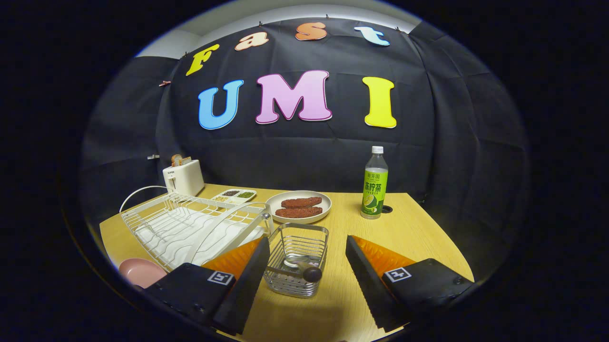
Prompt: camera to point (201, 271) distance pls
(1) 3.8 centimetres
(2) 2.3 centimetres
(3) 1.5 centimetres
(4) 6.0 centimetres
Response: 4

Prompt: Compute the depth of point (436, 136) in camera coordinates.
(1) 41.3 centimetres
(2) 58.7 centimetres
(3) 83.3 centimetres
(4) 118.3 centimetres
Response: 2

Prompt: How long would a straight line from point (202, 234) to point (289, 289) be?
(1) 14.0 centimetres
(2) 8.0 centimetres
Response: 1

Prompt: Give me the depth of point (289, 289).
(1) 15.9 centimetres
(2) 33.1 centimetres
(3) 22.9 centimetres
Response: 1

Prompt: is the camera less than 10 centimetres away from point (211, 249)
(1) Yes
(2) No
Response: 2

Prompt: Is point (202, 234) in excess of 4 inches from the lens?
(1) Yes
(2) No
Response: 1

